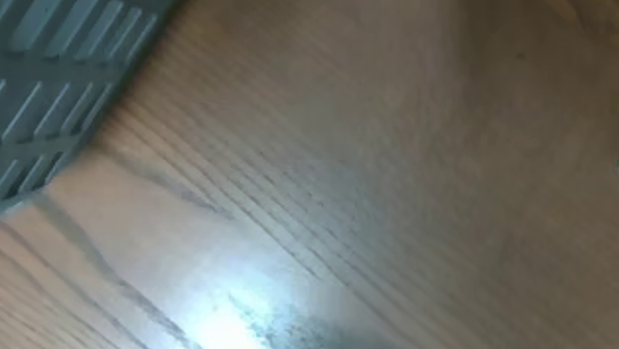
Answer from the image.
Seen from the camera, point (478, 225) lies at a depth of 32 centimeters.
In this image, the depth of point (253, 300) is roughly 34 centimeters.
Of the pair point (135, 48) and point (46, 194), the one farther out is point (46, 194).
The z-distance from the camera to point (345, 273) is 33 centimeters.
The camera depth at point (221, 239) is 34 centimeters.
Straight-line distance, point (476, 231) to point (345, 273): 7 centimeters.
The distance from the camera to point (476, 231) is 32 centimeters.
